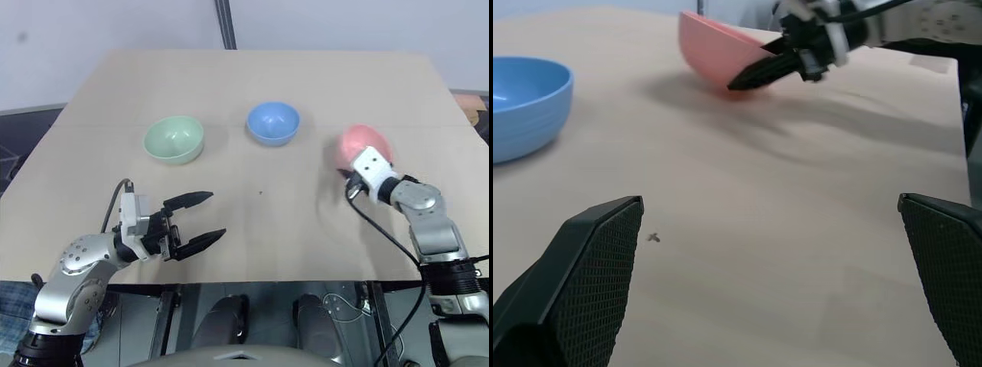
lens-to-pixel <581, 319> distance (metres)	0.07
lens-to-pixel <815, 12> distance (metres)	0.33
lens-to-pixel <624, 201> distance (metres)	0.10
lens-to-pixel <945, 164> distance (metres)	0.34
lens-to-pixel <555, 108> distance (metres)	0.30
lens-to-pixel <737, 127> distance (metres)	0.37
pixel <945, 164> to pixel <555, 108> straight line (metres)	0.33
pixel <585, 252> depth value (metres)	0.07
